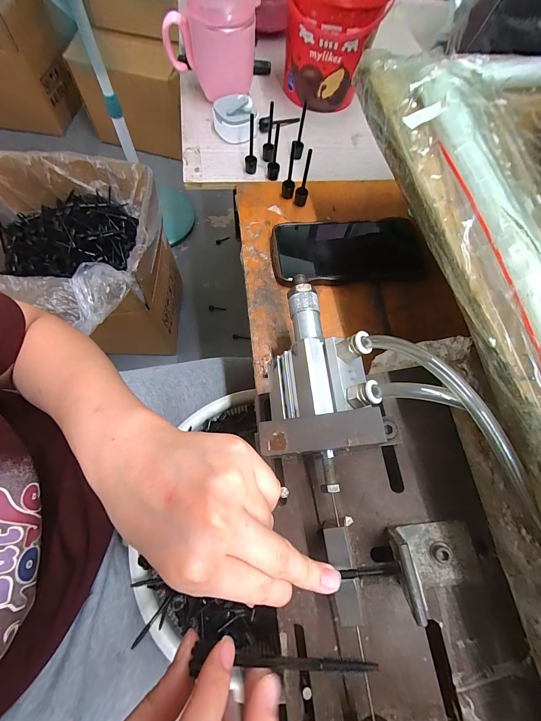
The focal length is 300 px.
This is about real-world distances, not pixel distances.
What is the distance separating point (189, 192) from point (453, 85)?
3.837ft

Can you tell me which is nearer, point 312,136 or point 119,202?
point 312,136

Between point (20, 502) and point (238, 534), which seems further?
point (20, 502)

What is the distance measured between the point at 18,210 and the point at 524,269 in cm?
114.5

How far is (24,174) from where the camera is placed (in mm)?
753

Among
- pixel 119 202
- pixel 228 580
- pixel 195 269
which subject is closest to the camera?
pixel 228 580

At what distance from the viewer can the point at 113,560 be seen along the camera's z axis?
0.362 metres

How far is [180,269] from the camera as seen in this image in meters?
1.143

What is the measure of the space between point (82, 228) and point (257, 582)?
34.76 inches

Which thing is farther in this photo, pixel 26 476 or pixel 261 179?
pixel 261 179

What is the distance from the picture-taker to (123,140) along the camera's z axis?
1.004 meters

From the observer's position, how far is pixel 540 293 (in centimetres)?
14.7

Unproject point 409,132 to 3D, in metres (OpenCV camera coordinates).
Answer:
(0.099, -0.163, 0.212)

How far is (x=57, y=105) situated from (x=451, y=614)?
2021mm

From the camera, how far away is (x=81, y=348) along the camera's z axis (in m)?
0.243

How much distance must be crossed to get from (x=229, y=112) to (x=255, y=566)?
468 millimetres

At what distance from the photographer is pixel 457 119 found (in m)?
0.197

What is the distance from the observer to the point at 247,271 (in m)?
0.324

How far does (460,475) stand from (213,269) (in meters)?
1.110

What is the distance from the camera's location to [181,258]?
3.836 ft

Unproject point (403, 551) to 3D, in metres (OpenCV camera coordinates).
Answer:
(0.071, 0.102, 0.158)

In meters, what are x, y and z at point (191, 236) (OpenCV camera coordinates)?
(-0.323, -0.504, 1.201)

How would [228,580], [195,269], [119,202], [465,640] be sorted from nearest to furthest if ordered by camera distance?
[228,580]
[465,640]
[119,202]
[195,269]
